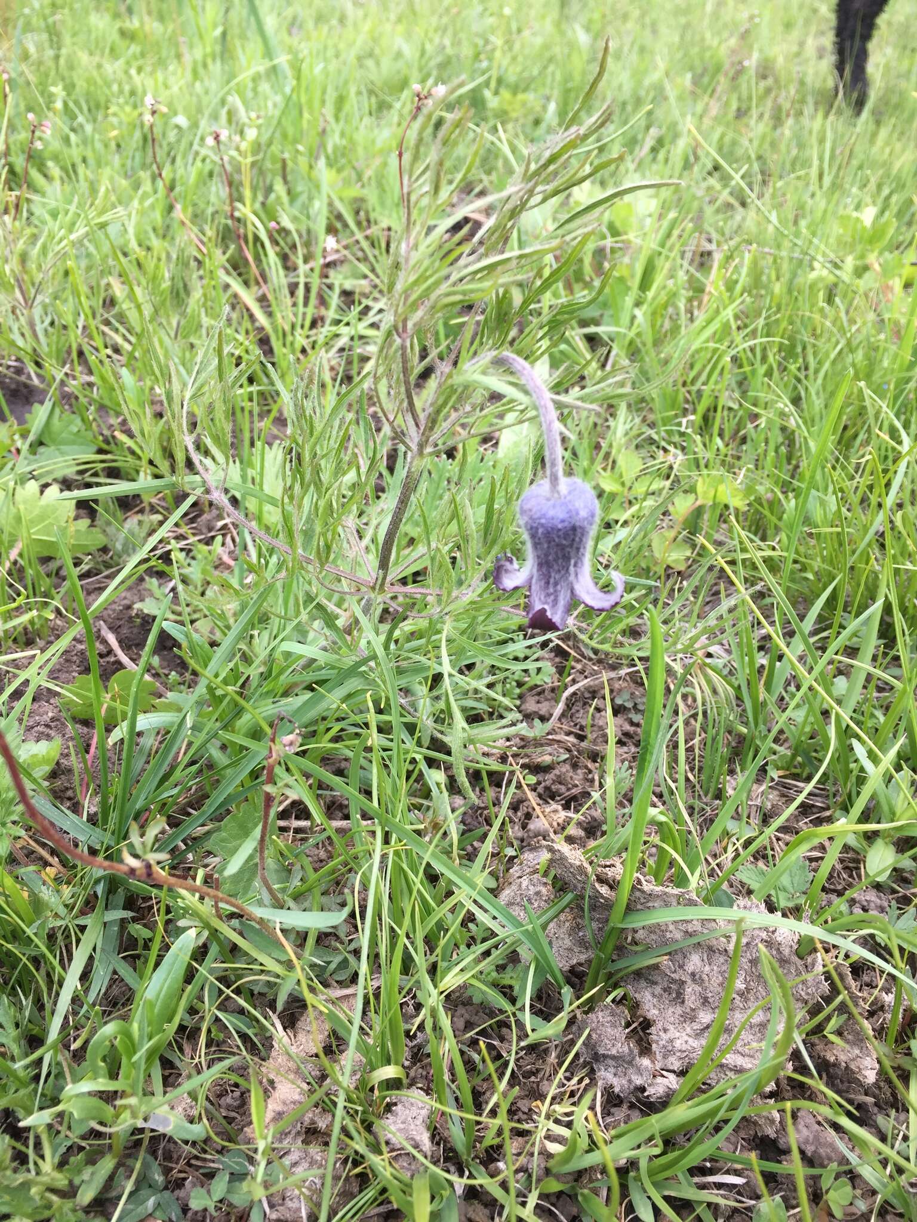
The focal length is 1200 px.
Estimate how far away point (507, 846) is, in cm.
37.6
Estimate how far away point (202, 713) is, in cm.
37.2
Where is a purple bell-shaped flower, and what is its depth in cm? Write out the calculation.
Location: (555, 530)
Opposite edges: (531, 367), (563, 626)
Span in pixels = sqrt((563 - 531)^2 + (626 - 367)^2) = 261 px
True span ≈ 6.6 cm
Distance from the camera = focal length * true span / span in pixels = 1200 * 6.6 / 261 = 30.3 cm
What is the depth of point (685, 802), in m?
0.386
